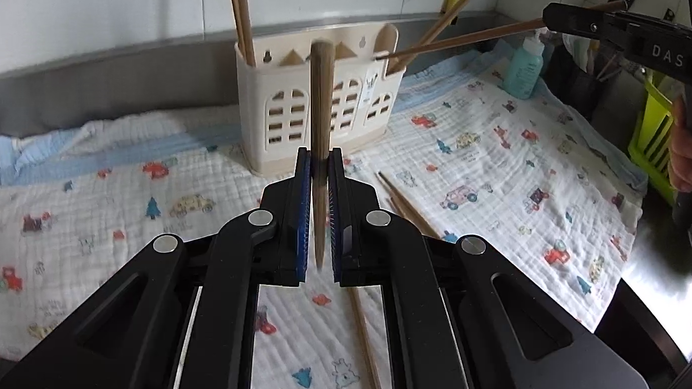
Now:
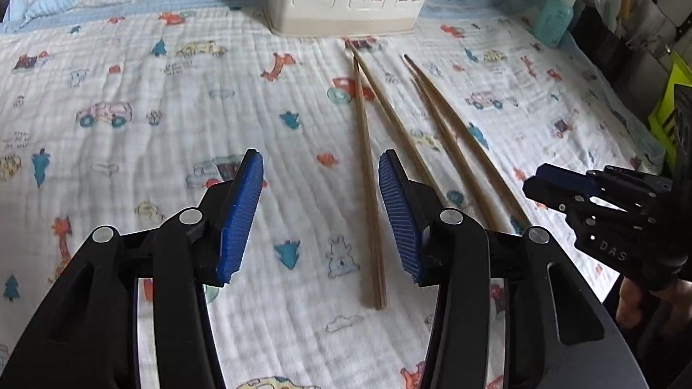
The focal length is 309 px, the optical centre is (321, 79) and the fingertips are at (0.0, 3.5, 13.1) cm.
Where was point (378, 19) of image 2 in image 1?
[349, 140]
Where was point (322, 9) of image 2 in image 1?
[294, 148]
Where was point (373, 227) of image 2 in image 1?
[365, 347]
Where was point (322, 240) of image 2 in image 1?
[327, 364]
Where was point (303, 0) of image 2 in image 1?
[275, 145]
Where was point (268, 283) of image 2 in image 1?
out of view
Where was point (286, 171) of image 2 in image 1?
[289, 315]
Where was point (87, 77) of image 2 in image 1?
[96, 244]
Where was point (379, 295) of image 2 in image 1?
out of view
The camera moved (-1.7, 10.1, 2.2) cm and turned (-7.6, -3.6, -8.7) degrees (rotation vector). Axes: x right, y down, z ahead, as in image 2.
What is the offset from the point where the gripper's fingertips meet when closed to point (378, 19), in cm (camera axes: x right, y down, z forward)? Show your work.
Match in image 1: (349, 140)
Lens distortion: small
Corrected for the turn = (349, 140) rotated by (7.6, 3.6, 8.7) degrees = (362, 104)
Disparity in y = 104 − 19 = 85 px
Pixels from centre = 104 − 79 = 25 px
Depth = (focal length × move down − pixels from centre × move ahead) / disparity = (309 × 10.1 − 25 × 2.2) / 85 = (3120.9 − 55) / 85 = 3065.9 / 85 = 36.1 cm
Right of the camera ≈ 6.8 cm
Down from the camera ≈ -7.1 cm
Offset = (right, down, depth) − fingertips = (6.8, -7.1, 36.1) − (0.0, 3.5, 13.1) = (6.8, -10.6, 23.0) cm
If I closed now, would that point be between the fingertips? no
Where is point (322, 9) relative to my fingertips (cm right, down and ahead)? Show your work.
Match in image 1: (294, 148)
Lens distortion: small
Corrected for the turn = (294, 148) rotated by (7.6, 3.6, 8.7) degrees = (307, 103)
Disparity in y = 103 − 9 = 94 px
Pixels from centre = 103 − 79 = 24 px
Depth = (focal length × move down − pixels from centre × move ahead) / disparity = (309 × 10.1 − 24 × 2.2) / 94 = (3120.9 − 52.8) / 94 = 3068.1 / 94 = 32.6 cm
Right of the camera = (x − centre x) × depth / focal length = (322 − 321) × 32.6 / 309 = 0.1 cm
Down from the camera = (y − centre y) × depth / focal length = (9 − 79) × 32.6 / 309 = -7.4 cm
Offset = (right, down, depth) − fingertips = (0.1, -7.4, 32.6) − (0.0, 3.5, 13.1) = (0.1, -10.9, 19.5) cm
If I closed now, would that point be between the fingertips? no
